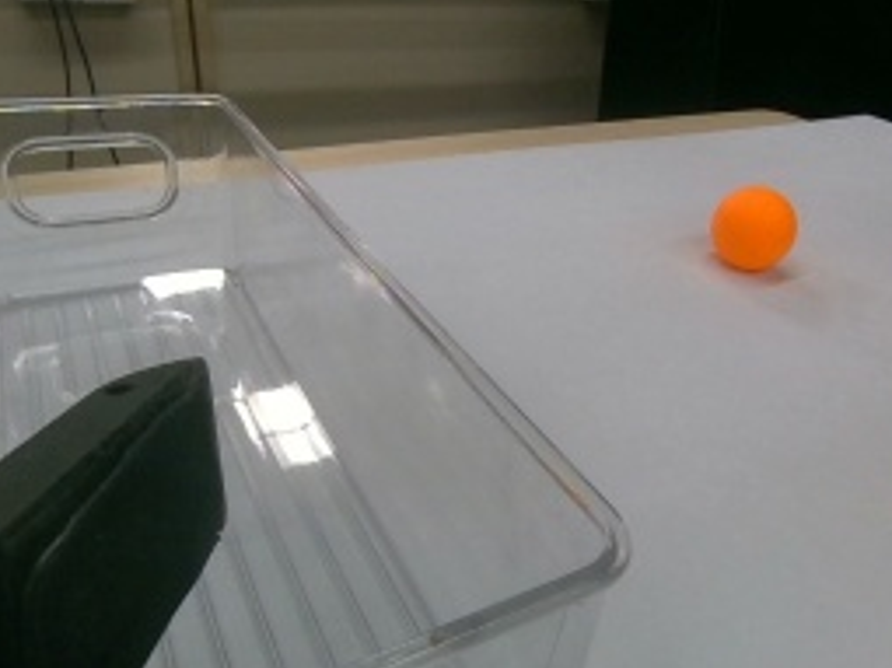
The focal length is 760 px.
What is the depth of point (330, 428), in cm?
23.3
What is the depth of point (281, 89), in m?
1.477
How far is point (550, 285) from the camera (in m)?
0.338
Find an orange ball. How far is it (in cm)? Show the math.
Location: (750, 218)
Edges: (716, 247), (791, 210)
Span in the image = sqrt((791 - 716)^2 + (247 - 210)^2) = 84 px
Actual span: about 3.8 cm
Depth = focal length * actual span / span in the image = 760 * 3.8 / 84 = 34.4 cm
